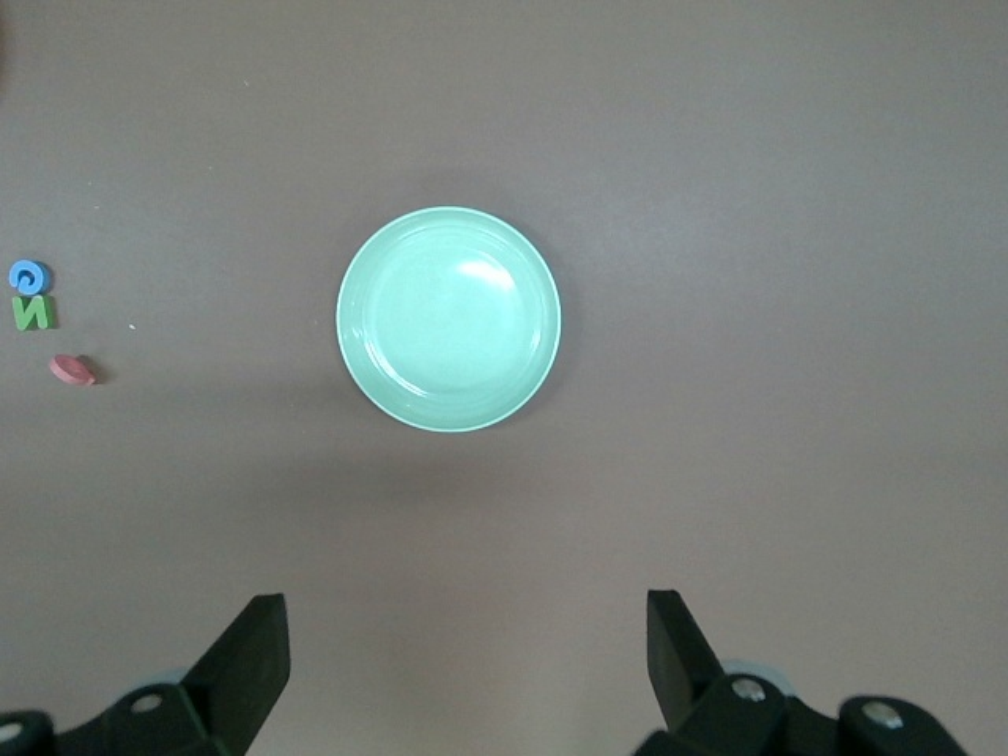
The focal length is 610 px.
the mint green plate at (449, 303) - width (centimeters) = 20
